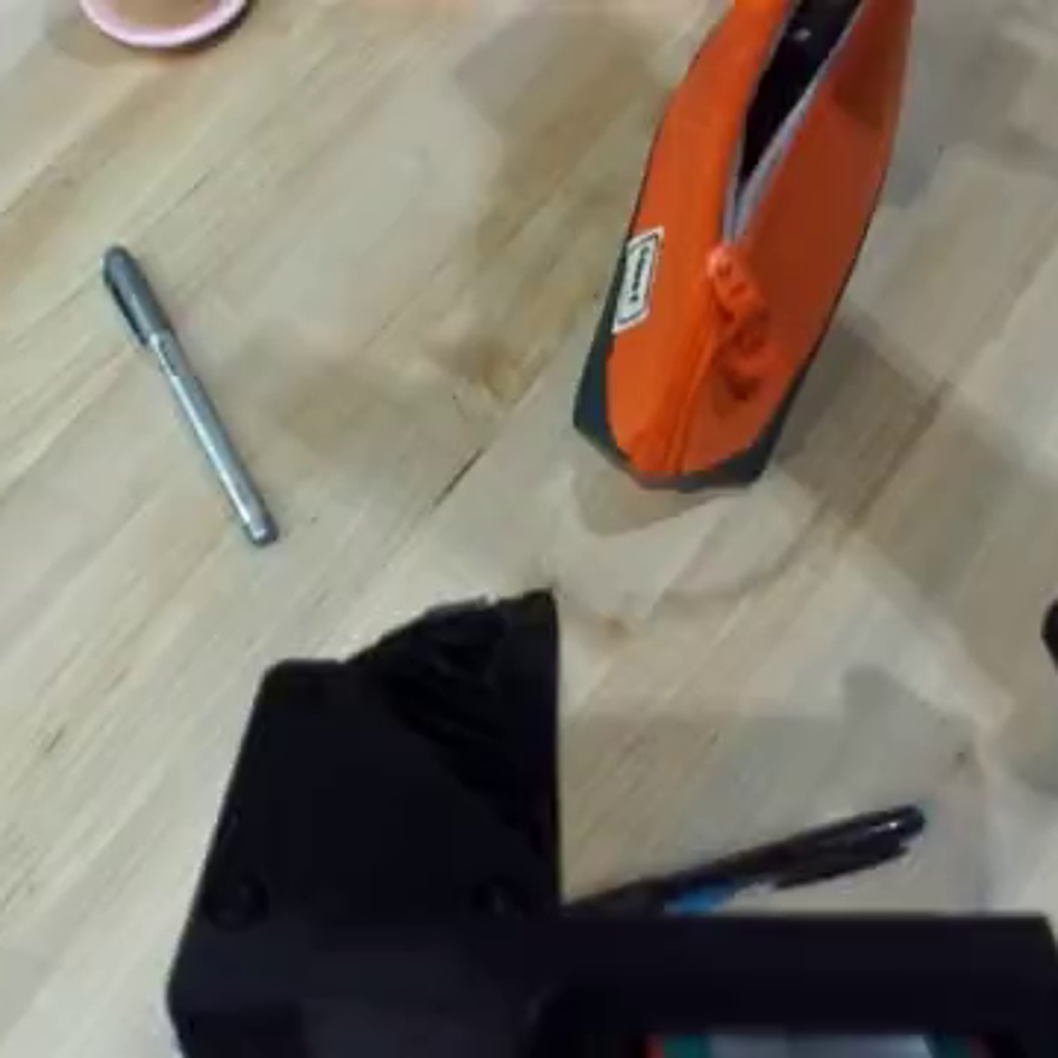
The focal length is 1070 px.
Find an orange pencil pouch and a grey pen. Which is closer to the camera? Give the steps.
Orange pencil pouch: at (768, 160), depth ≈ 34.3 cm
Grey pen: at (130, 283), depth ≈ 42.8 cm
Depths: 34.3 < 42.8
Closer: orange pencil pouch
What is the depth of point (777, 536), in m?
0.408
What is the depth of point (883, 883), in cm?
37.1
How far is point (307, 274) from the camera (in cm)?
44.1
